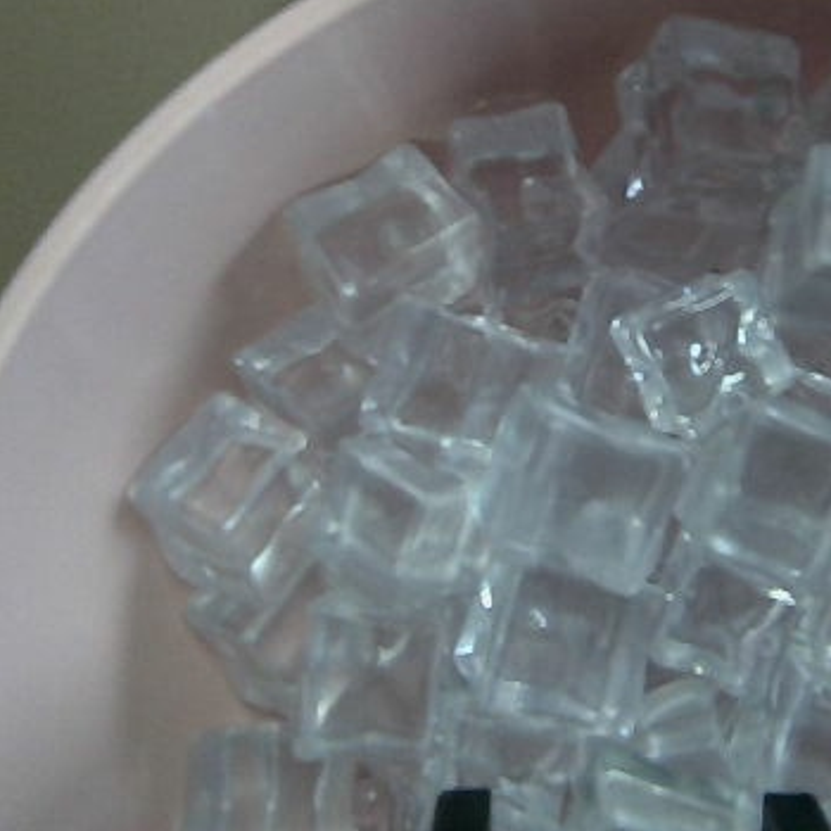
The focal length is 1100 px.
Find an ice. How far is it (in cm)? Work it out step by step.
Position in the image: (383, 233)
Endpoints: (310, 284), (465, 203)
Span in the image = sqrt((465 - 310)^2 + (284 - 203)^2) = 175 px
Real span: about 2.7 cm
Depth = focal length * real span / span in the image = 1100 * 2.7 / 175 = 17.0 cm
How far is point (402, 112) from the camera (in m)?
0.16
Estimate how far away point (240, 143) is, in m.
0.13
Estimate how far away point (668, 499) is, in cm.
16.0
